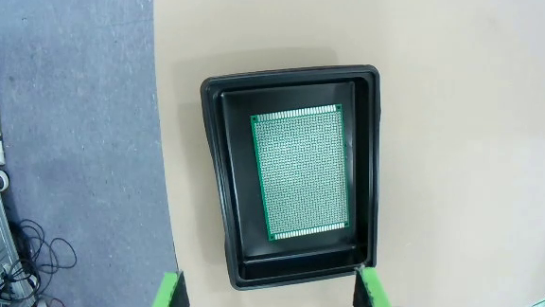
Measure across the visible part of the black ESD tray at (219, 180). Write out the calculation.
Actual size ≈ 13.1 cm
Edge pixels: (217, 184), (378, 166)
Apparent size = √((378 − 217)² + (184 − 166)²) = 162 px
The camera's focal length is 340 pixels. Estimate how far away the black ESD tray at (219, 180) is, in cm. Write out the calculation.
Depth = focal length × actual size / apparent size = 340 × 13.1 / 162 = 27.5 cm
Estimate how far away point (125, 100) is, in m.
1.084
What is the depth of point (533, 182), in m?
0.342
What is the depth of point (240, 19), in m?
0.258
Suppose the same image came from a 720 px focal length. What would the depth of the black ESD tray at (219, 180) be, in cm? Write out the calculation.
Depth = focal length × actual size / apparent size = 720 × 13.1 / 162 = 58.2 cm
